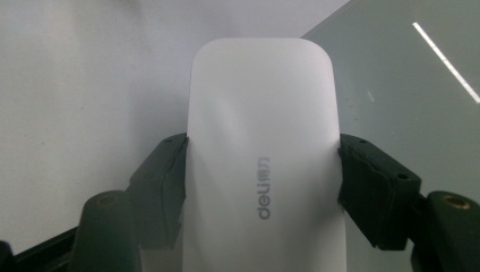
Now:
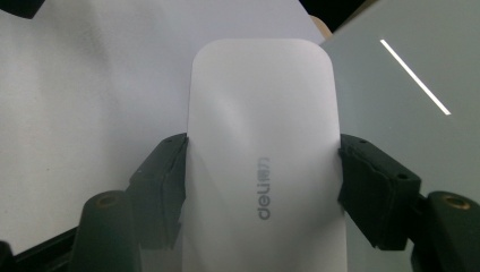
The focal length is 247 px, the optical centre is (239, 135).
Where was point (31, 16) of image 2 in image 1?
moved
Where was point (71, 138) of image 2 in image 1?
[104, 81]
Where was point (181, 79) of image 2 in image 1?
[213, 35]
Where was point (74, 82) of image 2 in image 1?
[106, 26]
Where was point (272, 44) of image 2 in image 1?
moved
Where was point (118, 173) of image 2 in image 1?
[150, 120]
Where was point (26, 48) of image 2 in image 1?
out of view
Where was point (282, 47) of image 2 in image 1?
moved
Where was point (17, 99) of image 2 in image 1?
[52, 37]
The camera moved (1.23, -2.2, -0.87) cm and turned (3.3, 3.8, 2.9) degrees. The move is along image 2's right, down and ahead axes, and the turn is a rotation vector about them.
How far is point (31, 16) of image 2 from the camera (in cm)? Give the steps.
In image 1: it moved, so can't triangulate
Estimated depth ≈ 10.7 cm
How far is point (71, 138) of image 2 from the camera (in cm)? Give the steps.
In image 1: (104, 81)
Lens distortion: small
Without the rotation = (104, 81) rotated by (-3.3, -3.8, -2.9) degrees = (81, 101)
Shift in y = 101 - 138 = -37 px
Pixels from centre = 101 - 135 = -34 px
Depth = (focal length × move down - pixels from centre × move ahead) / shift = (247 × (-2.2) - (-34) × (-0.87)) / (-37) = (-543.4 - 29.58) / (-37) = -572.98 / (-37) = 15.5 cm
